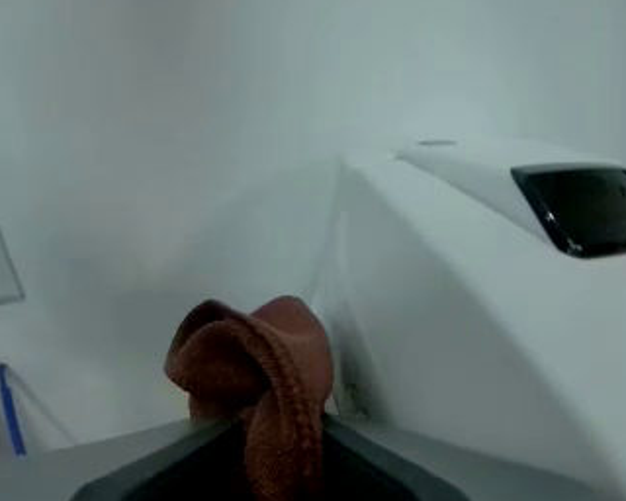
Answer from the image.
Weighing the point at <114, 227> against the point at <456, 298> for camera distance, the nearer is the point at <456, 298>.
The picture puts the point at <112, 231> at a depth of 239 millimetres.
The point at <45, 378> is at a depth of 261 millimetres.
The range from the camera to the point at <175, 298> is 284 millimetres.
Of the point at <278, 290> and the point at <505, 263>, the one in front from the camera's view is the point at <505, 263>.
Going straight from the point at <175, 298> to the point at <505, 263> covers 290 millimetres.
